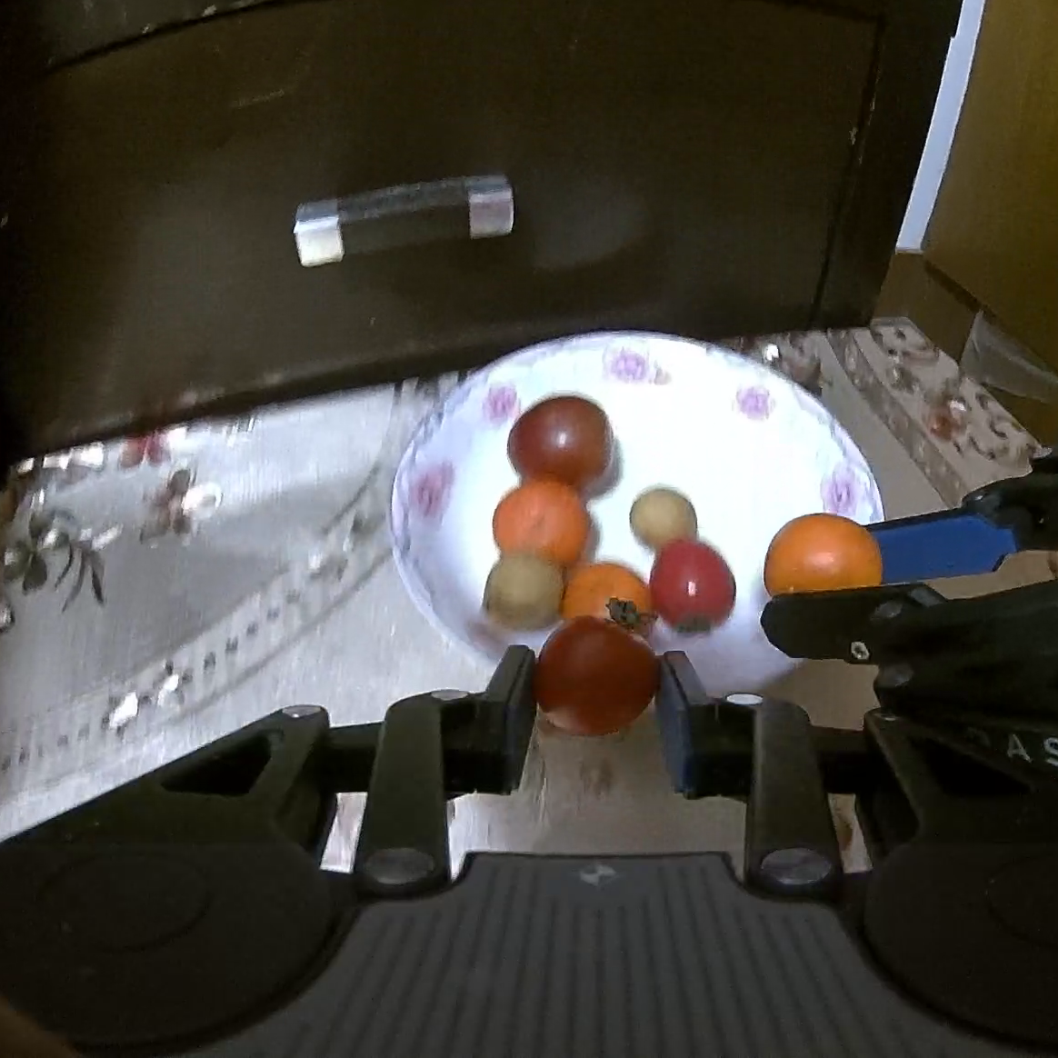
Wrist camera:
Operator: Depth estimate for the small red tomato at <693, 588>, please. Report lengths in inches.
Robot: 8.6in.
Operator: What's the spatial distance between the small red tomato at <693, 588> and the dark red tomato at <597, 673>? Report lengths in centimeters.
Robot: 8.4cm.
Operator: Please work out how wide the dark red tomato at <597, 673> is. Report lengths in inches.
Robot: 1.0in.
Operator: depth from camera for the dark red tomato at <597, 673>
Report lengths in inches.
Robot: 5.6in.
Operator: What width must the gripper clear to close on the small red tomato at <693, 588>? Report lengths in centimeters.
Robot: 2.9cm.
